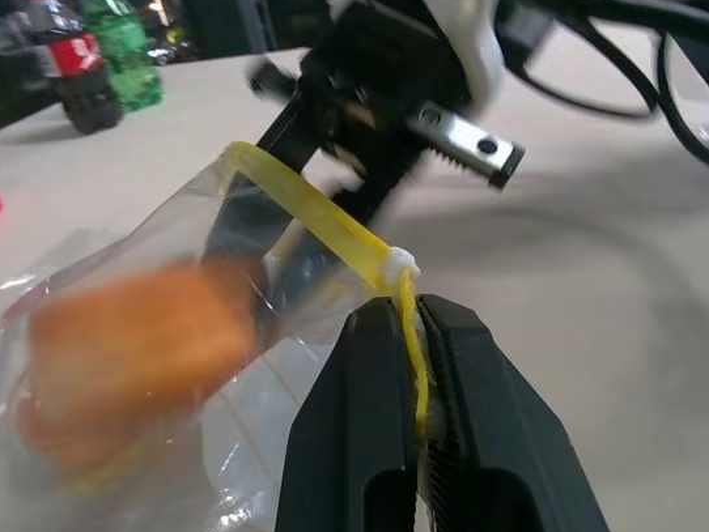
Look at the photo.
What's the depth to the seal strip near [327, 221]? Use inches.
About 5 in.
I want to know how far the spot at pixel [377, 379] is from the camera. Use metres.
It's roughly 0.07 m from the lens.
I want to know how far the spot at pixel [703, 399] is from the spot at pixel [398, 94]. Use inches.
About 5 in, straight-line.
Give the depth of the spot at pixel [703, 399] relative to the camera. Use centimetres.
Maybe 16 cm.
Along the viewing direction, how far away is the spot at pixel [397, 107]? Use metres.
Roughly 0.16 m from the viewpoint.
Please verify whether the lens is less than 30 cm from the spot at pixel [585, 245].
Yes.
